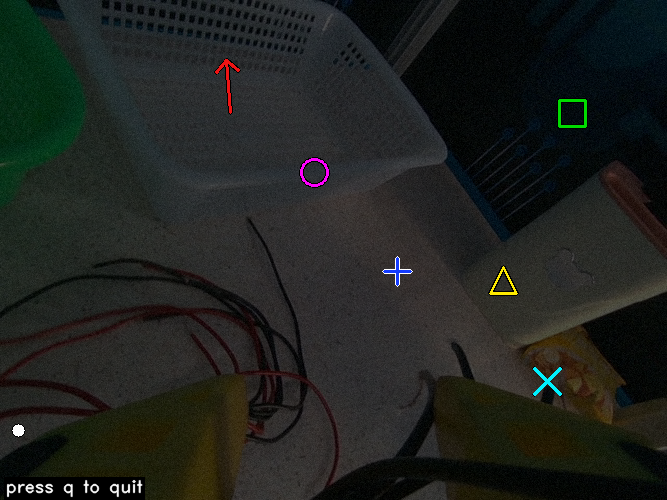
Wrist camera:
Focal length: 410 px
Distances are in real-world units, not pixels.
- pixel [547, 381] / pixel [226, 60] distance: 22 inches.
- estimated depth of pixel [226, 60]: 19 inches.
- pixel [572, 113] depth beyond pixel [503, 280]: 5 inches.
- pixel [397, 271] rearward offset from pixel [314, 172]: 6 inches.
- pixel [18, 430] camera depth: 9 inches.
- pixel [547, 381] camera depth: 19 inches.
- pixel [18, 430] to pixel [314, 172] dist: 10 inches.
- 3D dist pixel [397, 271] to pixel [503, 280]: 5 inches.
